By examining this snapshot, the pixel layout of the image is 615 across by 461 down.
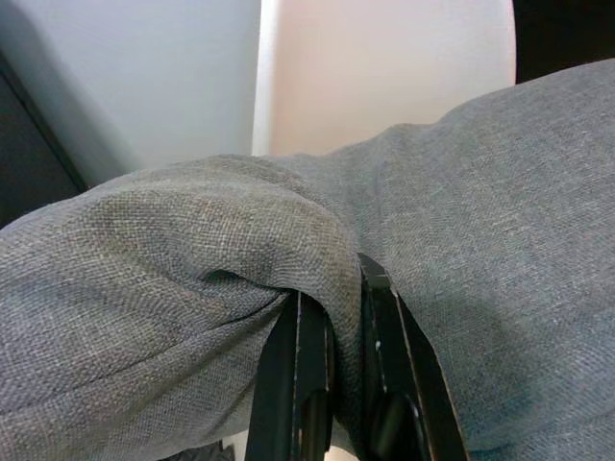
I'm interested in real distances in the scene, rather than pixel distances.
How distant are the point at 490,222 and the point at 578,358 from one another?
0.036 meters

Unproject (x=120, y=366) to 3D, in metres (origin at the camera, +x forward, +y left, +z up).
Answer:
(0.076, 0.037, -0.027)

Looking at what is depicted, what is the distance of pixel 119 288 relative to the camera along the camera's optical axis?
3.08 inches

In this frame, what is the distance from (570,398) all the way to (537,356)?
11mm

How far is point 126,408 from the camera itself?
77mm

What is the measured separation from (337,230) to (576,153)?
0.236ft

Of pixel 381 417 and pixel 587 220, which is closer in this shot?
pixel 381 417

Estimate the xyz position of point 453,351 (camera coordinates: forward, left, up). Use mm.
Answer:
(92, -33, -29)

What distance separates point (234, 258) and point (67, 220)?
0.035m

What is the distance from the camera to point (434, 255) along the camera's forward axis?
3.99 inches

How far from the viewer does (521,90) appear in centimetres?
13.8

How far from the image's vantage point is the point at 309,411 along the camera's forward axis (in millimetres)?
65

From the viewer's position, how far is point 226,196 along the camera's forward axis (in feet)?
0.293

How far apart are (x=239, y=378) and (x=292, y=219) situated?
4.4 cm

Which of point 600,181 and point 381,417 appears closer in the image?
point 381,417

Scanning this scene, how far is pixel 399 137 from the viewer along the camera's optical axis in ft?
0.495

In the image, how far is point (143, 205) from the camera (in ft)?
0.276

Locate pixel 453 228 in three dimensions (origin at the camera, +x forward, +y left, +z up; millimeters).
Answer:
(104, -38, 0)

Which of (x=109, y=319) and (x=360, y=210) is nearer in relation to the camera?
(x=109, y=319)

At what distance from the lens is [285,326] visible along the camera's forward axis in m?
0.078

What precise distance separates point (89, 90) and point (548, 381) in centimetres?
67.6
